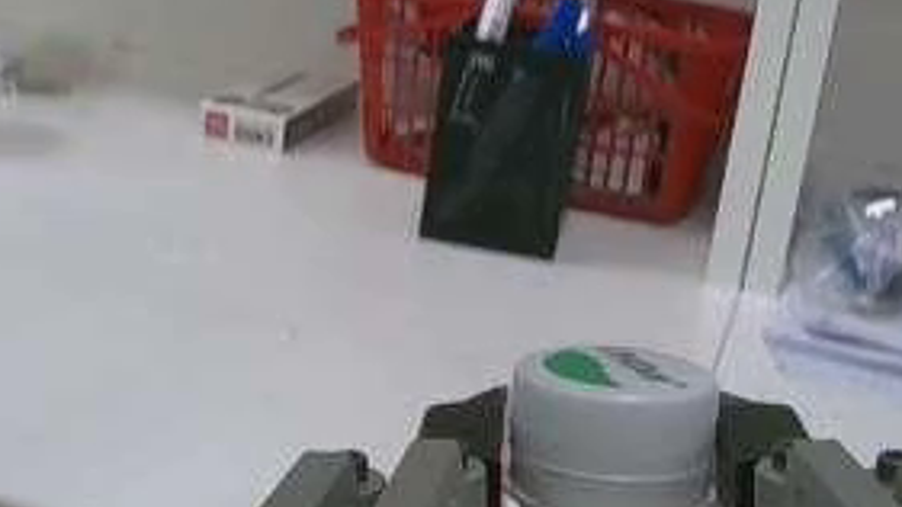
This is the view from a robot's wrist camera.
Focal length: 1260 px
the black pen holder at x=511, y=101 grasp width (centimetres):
7
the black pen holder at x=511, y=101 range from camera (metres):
0.63
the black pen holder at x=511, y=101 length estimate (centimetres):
11
